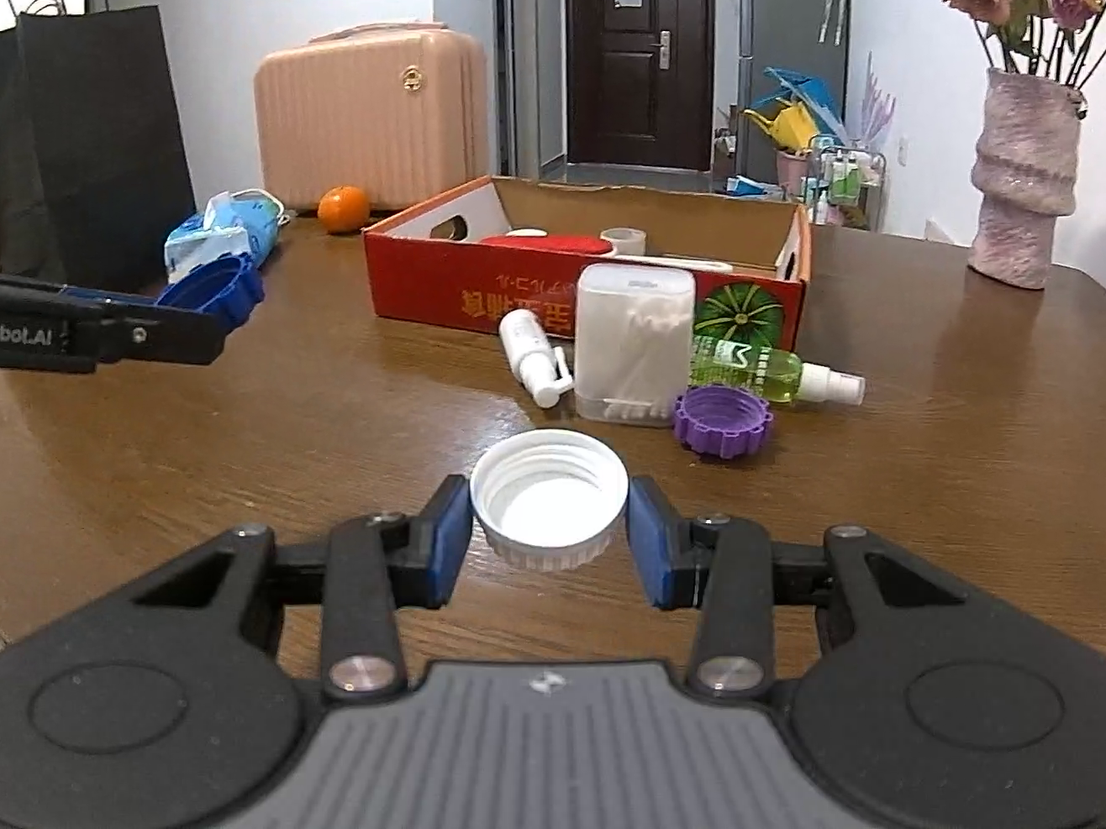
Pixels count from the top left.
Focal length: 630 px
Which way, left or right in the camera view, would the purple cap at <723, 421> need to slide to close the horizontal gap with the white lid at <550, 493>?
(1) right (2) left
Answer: 2
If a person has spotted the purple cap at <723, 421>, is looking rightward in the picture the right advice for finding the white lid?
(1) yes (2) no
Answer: 2
